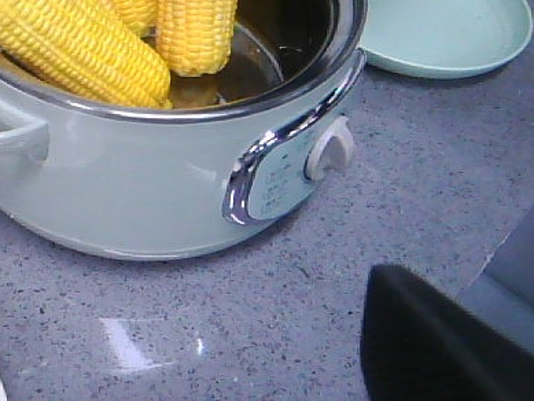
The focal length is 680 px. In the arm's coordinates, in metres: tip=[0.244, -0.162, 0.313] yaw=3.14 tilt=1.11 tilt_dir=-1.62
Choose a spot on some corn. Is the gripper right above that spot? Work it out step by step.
Corn: pixel (26, 7)
Spot straight below the gripper: below the picture
Error right in the picture ≈ -0.057 m
Error up in the picture ≈ 0.210 m
Picture right, in the arm's axes = (cos(yaw), sin(yaw)) = (cos(3.14), sin(3.14)) = (-1.000, 0.002)
Picture up, in the arm's axes = (-sin(yaw), cos(yaw)) = (-0.002, -1.000)
Move = error right × picture right + error up × picture up = -0.057 × (-1.000, 0.002) + 0.210 × (-0.002, -1.000) = (0.057, -0.210) m
Goal = tip + move = (0.244, -0.162) + (0.057, -0.210) = (0.301, -0.372) m
Length of the move = √(0.057² + (-0.210)²) = 0.218 m
Lined up (within 0.02 m)? 0.218 ≥ 0.02, so no
